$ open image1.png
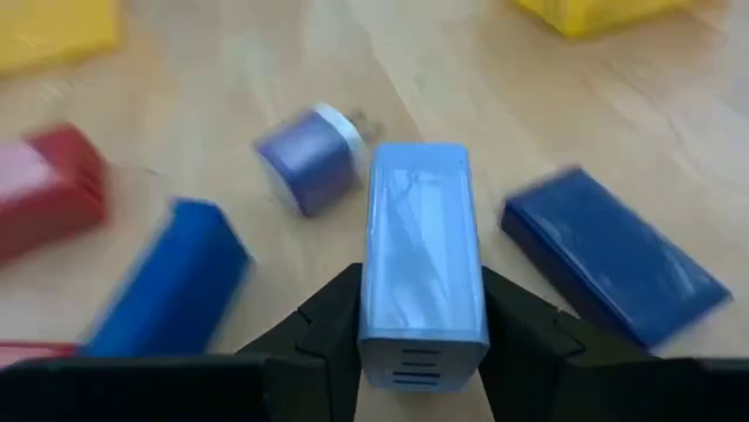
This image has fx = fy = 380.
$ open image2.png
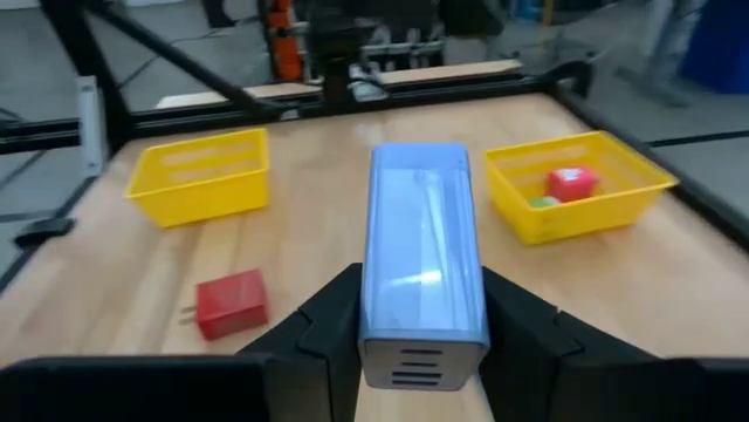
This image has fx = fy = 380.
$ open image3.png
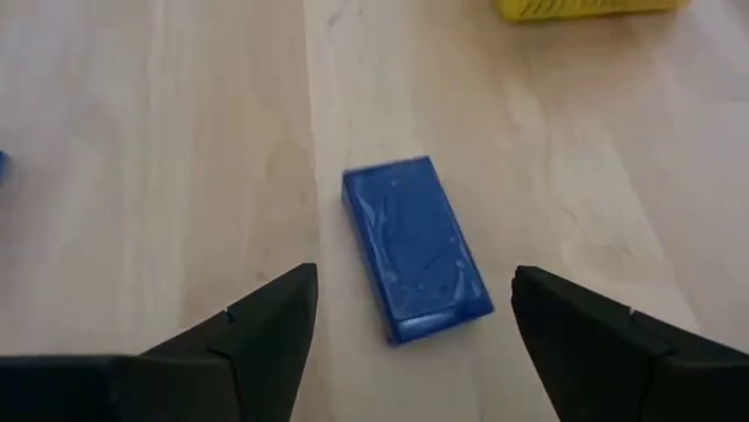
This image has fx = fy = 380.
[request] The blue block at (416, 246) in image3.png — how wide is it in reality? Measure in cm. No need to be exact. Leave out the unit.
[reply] 4
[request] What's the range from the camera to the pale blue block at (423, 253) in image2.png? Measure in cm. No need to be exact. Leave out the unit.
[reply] 8
